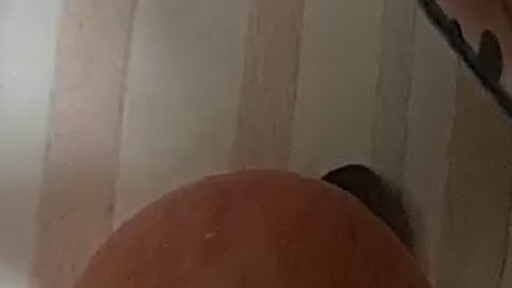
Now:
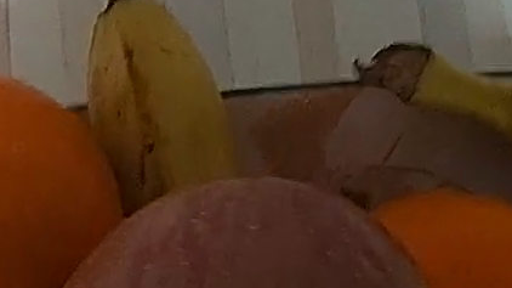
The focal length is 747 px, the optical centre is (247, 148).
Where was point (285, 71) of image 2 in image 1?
out of view
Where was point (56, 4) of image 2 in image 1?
out of view
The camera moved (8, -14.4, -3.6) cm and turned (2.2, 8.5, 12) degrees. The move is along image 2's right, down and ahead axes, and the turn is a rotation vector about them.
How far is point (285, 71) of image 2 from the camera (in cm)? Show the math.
Same point in image 1: out of view, so can't triangulate
Depth by eye ≈ 21.4 cm
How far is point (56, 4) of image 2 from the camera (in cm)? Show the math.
Same point in image 1: out of view, so can't triangulate
Depth by eye ≈ 20.6 cm
